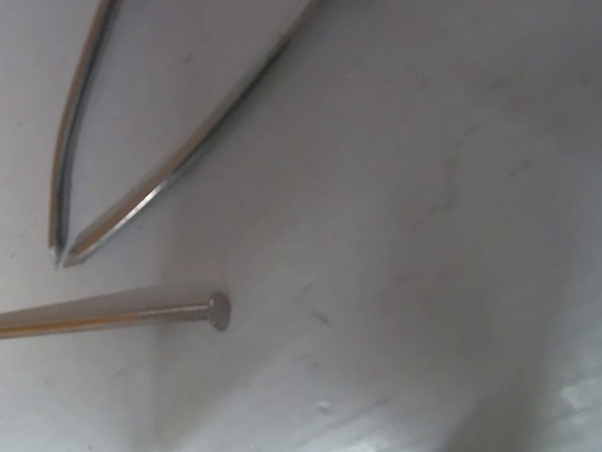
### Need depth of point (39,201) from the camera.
About 9.6 centimeters

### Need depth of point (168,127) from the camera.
About 8.7 centimeters

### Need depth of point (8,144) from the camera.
About 9.4 centimeters

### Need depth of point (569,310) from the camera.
About 8.0 centimeters

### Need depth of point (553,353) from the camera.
About 8.2 centimeters

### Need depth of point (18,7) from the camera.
About 8.7 centimeters

